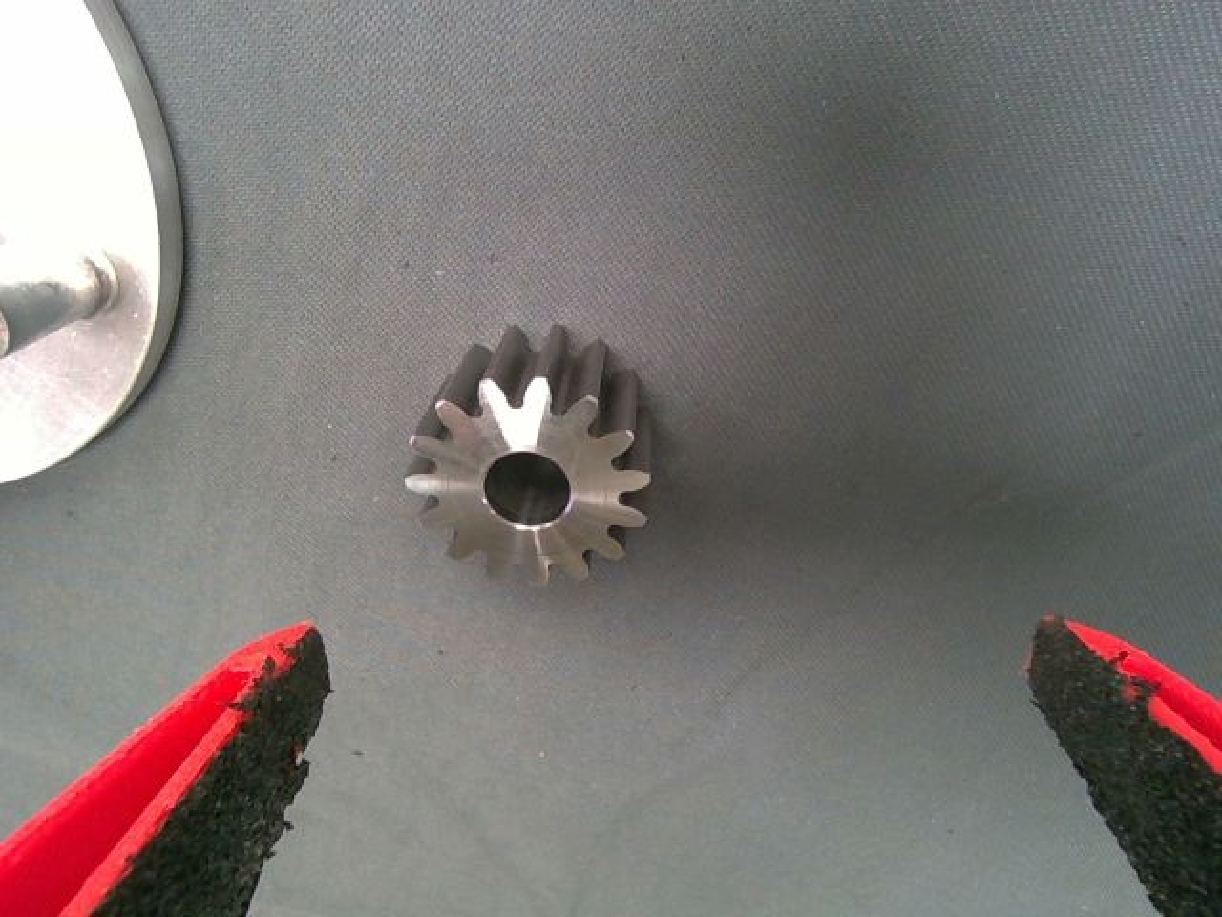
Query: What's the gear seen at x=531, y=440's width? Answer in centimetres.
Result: 3.9 cm.
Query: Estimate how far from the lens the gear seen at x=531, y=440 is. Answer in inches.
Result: 4.7 in.
